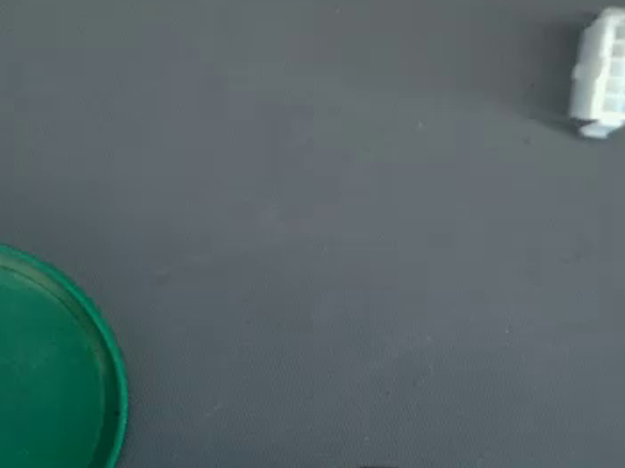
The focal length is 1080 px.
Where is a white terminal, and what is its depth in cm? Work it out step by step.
Location: (618, 43)
Edges: (600, 137), (623, 10)
Span in the image = √((623 − 600)² + (137 − 10)²) = 129 px
Real span ≈ 3.2 cm
Distance = focal length × real span / span in the image = 1080 × 3.2 / 129 = 26.8 cm
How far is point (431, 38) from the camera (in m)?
0.278
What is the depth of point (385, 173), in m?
0.282
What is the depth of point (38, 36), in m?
0.277
